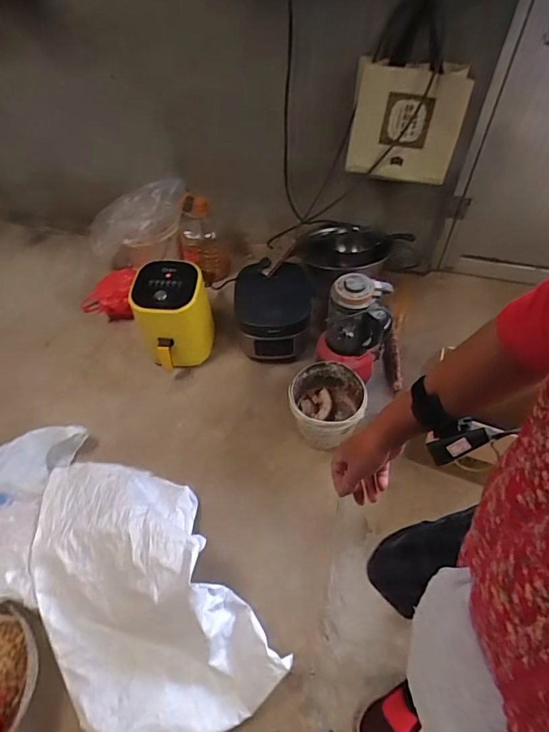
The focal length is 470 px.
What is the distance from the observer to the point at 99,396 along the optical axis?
5.072 ft

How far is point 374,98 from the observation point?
1.253 metres

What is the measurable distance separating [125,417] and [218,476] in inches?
16.21

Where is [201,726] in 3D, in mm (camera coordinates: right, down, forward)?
(-155, 770, 1001)

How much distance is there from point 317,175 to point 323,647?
4.355ft

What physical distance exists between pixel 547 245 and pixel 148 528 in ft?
5.309

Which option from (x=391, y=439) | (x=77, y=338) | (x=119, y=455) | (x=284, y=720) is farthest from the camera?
(x=77, y=338)

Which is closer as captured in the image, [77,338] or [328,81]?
[328,81]

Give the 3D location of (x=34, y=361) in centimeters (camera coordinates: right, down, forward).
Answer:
(-83.8, -1.5, 163.3)

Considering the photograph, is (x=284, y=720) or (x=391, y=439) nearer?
(x=391, y=439)

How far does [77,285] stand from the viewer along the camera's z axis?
1.780 meters

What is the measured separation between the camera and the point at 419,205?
4.874 ft

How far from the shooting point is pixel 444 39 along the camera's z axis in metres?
1.081

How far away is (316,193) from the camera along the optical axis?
153.6 cm

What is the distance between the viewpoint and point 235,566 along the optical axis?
1.215m

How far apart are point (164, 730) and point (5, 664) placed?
39.8cm

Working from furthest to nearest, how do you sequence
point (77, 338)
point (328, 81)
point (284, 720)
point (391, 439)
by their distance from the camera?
point (77, 338)
point (328, 81)
point (284, 720)
point (391, 439)

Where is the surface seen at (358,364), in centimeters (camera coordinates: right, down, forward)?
(25.1, -0.5, 140.0)

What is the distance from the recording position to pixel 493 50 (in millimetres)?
1141

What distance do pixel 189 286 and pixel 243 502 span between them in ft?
2.219

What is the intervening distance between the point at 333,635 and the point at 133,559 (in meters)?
0.518

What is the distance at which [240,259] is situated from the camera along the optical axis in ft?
6.043

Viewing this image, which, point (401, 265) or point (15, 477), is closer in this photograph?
point (15, 477)
